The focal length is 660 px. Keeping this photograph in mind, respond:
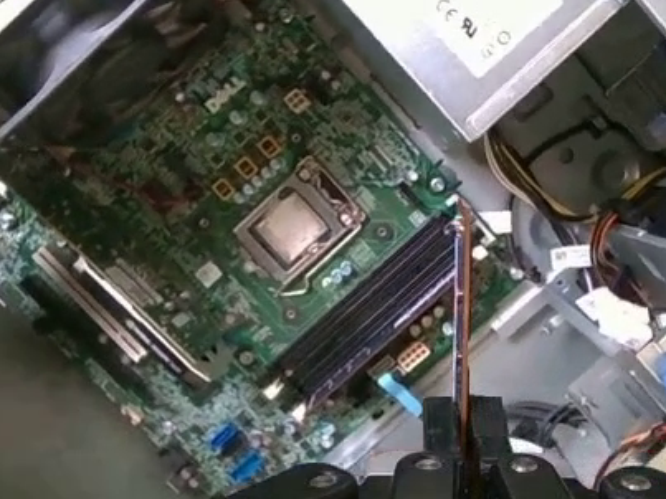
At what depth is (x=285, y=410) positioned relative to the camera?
1.296 feet

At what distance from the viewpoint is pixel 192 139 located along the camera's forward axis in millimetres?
397

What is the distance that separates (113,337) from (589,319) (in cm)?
27.1

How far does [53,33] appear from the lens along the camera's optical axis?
254 millimetres

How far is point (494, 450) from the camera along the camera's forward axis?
134 mm

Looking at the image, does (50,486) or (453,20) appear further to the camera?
(50,486)

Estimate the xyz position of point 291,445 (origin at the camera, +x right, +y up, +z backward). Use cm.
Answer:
(-2.5, -12.3, -41.6)

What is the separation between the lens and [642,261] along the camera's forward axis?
33.3cm

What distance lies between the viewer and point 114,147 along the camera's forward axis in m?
0.401

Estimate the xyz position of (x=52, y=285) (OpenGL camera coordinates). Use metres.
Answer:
(-0.167, -0.021, -0.414)

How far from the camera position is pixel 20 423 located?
35.7cm

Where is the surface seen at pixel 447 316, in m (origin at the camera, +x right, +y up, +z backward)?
(0.069, -0.040, -0.390)

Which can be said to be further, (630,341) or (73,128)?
(73,128)

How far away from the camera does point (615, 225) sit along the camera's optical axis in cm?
34.1

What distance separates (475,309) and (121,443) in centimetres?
22.6

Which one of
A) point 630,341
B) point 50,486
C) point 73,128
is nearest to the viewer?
point 630,341

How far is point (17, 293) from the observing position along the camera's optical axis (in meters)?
0.417

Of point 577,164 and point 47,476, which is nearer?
point 47,476

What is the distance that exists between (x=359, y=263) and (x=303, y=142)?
79 mm

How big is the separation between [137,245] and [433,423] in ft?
0.904

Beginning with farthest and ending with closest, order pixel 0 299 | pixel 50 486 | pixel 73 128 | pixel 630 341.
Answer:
pixel 0 299, pixel 50 486, pixel 73 128, pixel 630 341

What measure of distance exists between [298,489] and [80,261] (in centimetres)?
26.5

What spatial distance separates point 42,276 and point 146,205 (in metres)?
0.077
